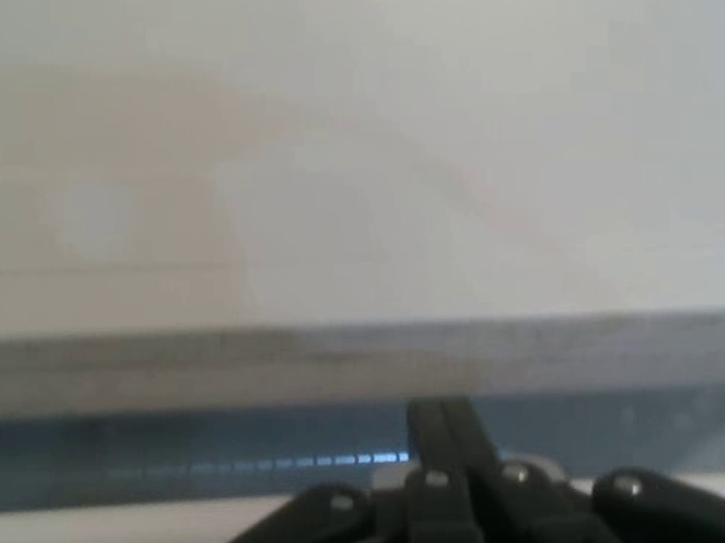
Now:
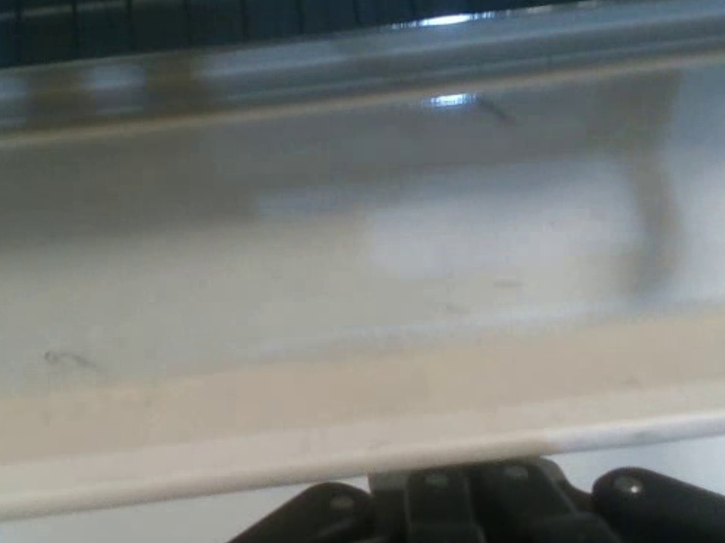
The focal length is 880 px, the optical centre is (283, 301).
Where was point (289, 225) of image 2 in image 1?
out of view
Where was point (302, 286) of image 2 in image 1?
out of view
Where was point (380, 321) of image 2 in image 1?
out of view
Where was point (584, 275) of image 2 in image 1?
out of view
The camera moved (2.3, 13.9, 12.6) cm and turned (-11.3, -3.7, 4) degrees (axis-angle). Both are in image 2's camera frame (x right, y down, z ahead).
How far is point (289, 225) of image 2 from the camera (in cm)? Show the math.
Same point in image 1: out of view, so can't triangulate
Depth by eye: about 37.6 cm
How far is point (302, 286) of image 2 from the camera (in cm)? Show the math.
Same point in image 1: out of view, so can't triangulate
Depth by eye: about 36.8 cm
